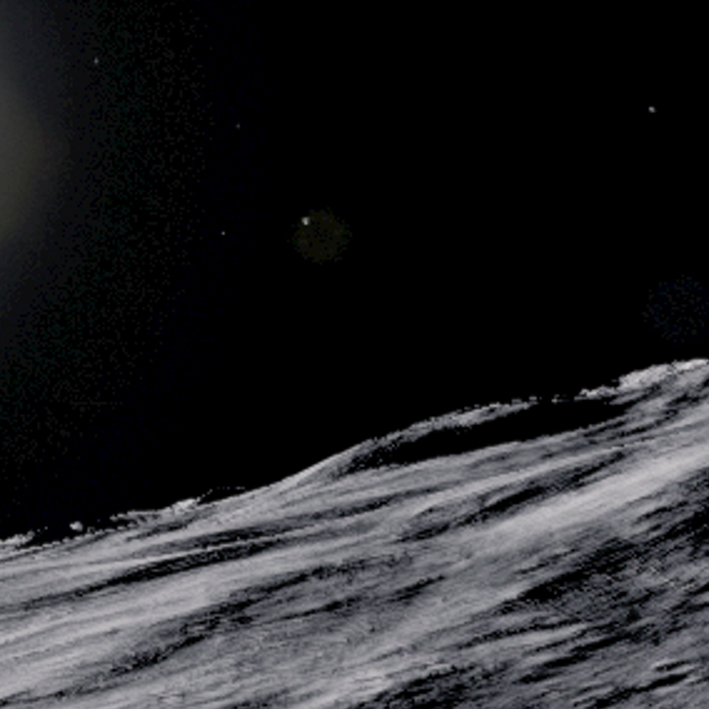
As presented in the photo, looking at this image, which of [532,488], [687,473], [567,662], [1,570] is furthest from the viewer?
[1,570]

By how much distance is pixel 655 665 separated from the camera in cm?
1521

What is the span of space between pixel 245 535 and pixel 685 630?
70.7 m

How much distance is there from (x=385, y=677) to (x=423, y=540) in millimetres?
25116

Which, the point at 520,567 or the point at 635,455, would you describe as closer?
the point at 520,567

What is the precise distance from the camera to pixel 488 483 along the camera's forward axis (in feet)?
199

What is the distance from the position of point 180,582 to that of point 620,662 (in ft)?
101

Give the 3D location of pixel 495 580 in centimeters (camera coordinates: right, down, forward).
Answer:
(486, 736, 2672)

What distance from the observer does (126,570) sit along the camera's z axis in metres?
55.6

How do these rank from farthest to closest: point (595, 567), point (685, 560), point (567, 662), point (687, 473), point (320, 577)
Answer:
point (687, 473) > point (320, 577) > point (595, 567) > point (685, 560) > point (567, 662)

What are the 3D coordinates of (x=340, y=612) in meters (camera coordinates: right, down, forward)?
(-0.14, 8.16, 26.94)

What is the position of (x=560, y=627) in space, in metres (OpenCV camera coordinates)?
(5.20, 6.64, 19.77)

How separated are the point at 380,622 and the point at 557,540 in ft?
29.4

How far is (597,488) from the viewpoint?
142 ft

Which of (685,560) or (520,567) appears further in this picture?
(520,567)

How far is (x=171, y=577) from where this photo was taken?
161 feet

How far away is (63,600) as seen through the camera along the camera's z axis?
48.7 m

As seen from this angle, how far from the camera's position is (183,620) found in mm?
30955

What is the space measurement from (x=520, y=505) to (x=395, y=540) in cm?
766

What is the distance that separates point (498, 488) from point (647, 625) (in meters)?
37.3

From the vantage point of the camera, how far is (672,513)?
96.0 ft

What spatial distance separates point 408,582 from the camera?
29397 millimetres
